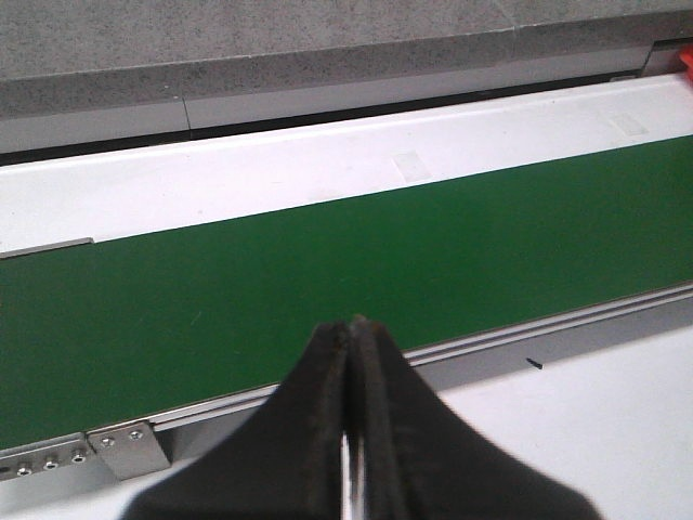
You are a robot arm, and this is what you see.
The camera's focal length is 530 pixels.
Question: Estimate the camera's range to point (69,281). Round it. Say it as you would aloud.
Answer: thirty-eight centimetres

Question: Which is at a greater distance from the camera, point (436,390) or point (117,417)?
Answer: point (436,390)

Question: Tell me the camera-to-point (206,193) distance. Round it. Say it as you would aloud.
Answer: fifty-four centimetres

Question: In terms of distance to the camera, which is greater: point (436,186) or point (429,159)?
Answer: point (429,159)

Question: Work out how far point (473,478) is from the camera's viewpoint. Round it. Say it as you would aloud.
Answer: six centimetres

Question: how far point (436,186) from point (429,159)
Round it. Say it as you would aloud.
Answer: fourteen centimetres

